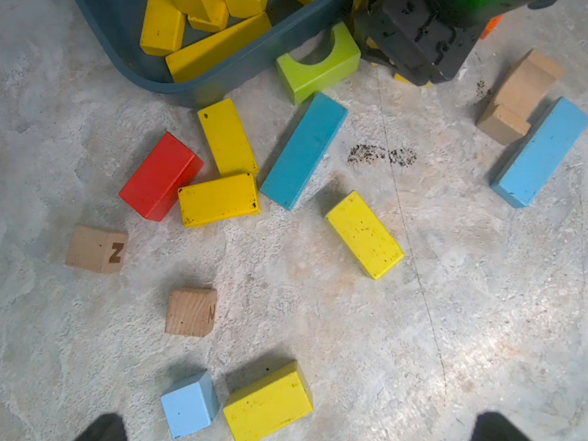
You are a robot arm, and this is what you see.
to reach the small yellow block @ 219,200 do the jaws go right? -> no
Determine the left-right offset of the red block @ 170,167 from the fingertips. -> left: 9.6 cm
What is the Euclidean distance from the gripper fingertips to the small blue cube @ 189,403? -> ~20.5 cm
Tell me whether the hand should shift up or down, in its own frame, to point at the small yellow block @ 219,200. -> down
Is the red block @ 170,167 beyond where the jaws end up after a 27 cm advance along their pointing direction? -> no
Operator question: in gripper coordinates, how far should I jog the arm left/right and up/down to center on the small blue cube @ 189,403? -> left: 7.7 cm, then down: 14.9 cm
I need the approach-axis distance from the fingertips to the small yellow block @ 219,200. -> ~19.3 cm
